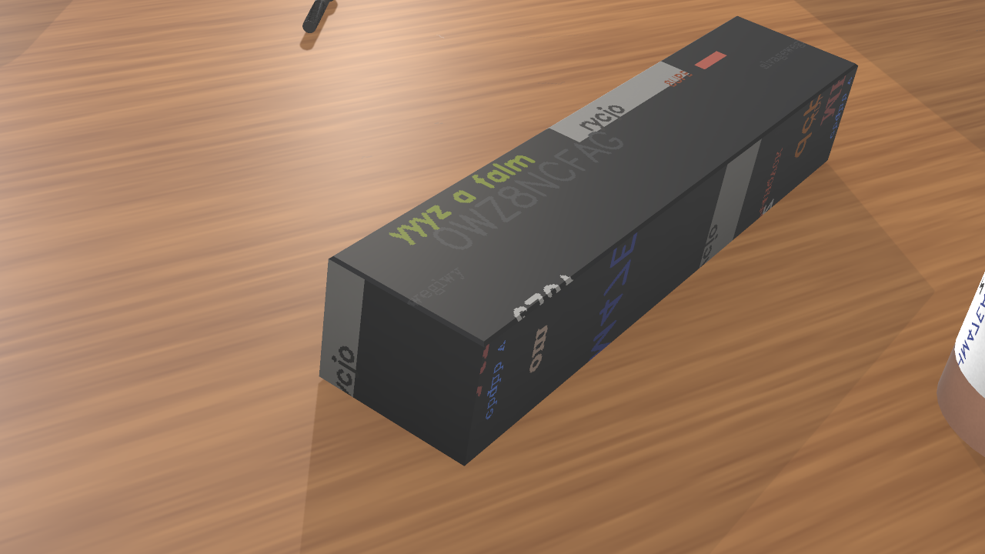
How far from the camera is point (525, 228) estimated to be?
0.336m

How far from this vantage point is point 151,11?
19.14 inches

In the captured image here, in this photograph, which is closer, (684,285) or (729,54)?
(684,285)

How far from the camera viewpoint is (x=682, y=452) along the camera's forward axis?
1.095ft

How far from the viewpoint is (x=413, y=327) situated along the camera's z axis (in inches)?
12.15

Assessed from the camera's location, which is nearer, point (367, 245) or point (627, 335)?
point (367, 245)

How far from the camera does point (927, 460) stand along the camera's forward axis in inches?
13.52

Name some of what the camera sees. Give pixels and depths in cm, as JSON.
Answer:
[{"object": "bolt", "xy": [315, 15], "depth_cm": 48.7}]

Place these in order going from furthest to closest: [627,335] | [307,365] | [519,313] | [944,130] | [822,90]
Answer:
[944,130] > [822,90] > [627,335] > [307,365] > [519,313]

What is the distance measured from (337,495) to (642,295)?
0.106m

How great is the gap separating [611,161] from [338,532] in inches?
5.11

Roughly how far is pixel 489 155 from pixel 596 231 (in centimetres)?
10.4

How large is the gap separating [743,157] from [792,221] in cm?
5.0

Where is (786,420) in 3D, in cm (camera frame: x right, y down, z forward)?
(7.5, 3.7, 34.9)

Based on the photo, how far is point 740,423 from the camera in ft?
1.133

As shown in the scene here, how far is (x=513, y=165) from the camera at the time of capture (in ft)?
1.181

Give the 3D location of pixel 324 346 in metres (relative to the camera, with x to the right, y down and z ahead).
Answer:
(-0.041, 0.017, 0.331)

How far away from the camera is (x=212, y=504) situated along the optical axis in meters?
0.299
